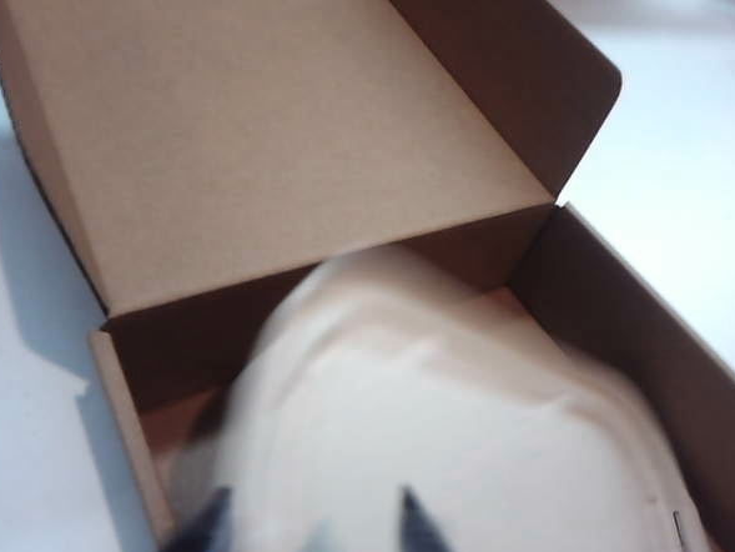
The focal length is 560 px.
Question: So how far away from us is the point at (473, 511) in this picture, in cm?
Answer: About 21.1 cm

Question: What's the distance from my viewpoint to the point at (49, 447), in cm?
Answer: About 19.8 cm

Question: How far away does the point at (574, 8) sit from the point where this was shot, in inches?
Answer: About 22.3 in

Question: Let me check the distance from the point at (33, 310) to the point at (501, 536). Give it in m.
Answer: About 0.201 m

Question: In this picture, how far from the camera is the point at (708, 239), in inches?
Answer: About 14.7 in

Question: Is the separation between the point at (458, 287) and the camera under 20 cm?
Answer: No

